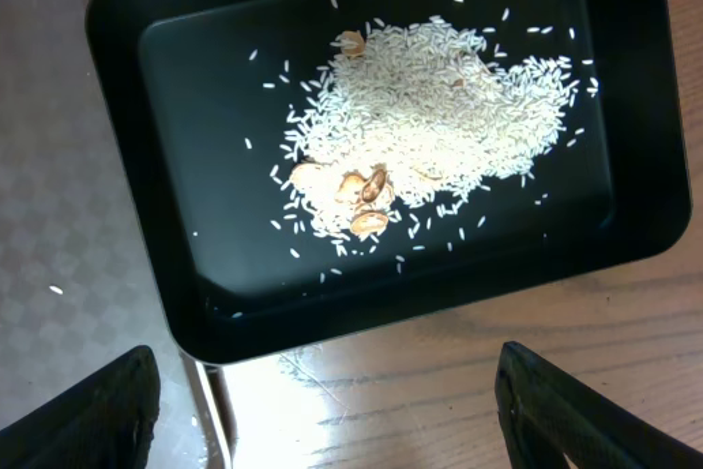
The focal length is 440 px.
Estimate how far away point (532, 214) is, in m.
0.261
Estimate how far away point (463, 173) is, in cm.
25.2
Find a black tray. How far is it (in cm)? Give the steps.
Location: (160, 141)
Edges: (127, 175), (679, 108)
Span in the image = sqrt((679 - 127)^2 + (175 - 108)^2) = 556 px
True span: about 28.0 cm
Distance = focal length * true span / span in the image = 440 * 28.0 / 556 = 22.2 cm
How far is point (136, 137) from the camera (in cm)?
21.9
